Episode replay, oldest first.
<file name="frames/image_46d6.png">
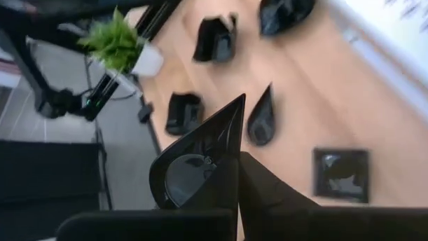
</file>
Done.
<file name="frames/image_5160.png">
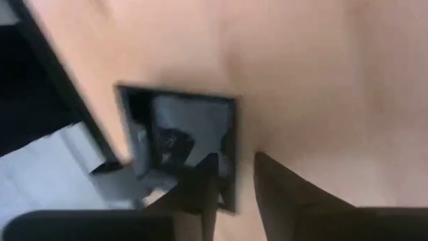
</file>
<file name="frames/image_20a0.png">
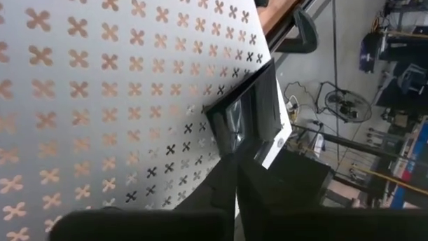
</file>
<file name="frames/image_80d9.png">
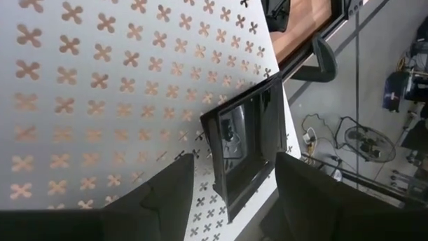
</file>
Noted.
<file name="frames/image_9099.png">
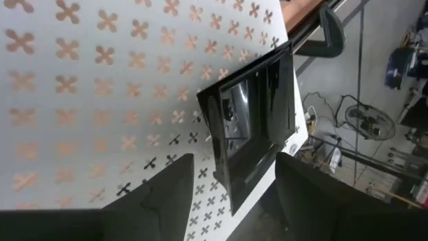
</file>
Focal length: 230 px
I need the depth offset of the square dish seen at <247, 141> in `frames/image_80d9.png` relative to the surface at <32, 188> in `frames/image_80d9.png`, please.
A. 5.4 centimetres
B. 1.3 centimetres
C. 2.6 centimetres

A

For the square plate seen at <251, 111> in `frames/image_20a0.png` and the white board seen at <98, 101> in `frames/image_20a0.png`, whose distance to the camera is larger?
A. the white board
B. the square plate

B

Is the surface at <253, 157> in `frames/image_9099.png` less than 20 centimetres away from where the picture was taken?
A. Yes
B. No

A

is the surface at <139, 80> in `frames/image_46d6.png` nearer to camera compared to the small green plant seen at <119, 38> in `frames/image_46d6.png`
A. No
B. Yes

A

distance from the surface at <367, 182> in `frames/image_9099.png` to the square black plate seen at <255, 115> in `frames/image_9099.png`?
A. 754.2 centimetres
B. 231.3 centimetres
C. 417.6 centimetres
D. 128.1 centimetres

C

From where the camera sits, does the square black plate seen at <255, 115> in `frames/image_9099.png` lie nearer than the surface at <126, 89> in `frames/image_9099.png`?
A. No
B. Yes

A

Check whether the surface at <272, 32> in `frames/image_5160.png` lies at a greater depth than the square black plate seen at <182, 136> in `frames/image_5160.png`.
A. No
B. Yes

A

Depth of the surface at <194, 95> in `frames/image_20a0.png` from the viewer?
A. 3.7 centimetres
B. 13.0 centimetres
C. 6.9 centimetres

B

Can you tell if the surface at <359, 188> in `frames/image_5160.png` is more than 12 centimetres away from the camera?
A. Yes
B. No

B

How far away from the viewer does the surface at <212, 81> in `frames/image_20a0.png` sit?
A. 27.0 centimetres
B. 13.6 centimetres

B

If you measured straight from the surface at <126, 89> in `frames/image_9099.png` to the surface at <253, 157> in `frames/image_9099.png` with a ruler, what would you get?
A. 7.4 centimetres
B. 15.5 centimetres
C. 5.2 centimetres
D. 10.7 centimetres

A

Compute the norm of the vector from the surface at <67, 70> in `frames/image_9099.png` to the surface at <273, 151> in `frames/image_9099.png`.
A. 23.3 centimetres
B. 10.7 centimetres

B

